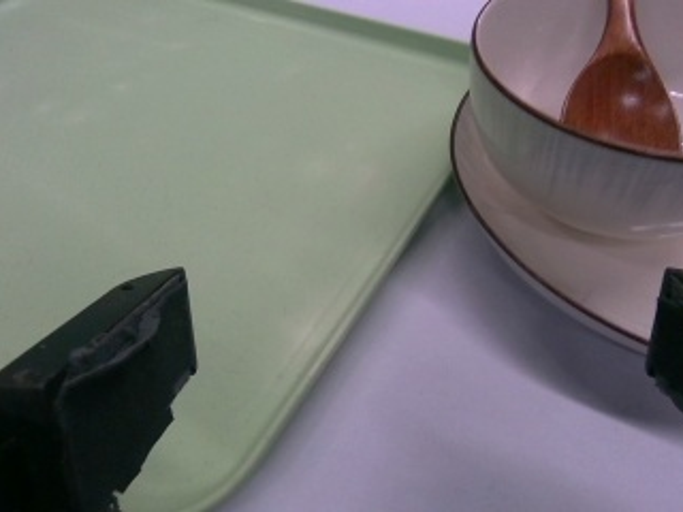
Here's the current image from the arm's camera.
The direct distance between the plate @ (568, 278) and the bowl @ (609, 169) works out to 5.9 centimeters.
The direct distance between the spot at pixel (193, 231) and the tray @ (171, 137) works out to 6.9 centimeters.
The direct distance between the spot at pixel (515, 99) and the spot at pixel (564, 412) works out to 10.0 centimeters.
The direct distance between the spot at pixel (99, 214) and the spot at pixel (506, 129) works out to 18.0 centimeters.
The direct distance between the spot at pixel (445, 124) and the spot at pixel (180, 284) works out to 18.0 centimeters.
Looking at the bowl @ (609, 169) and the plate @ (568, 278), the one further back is the plate.
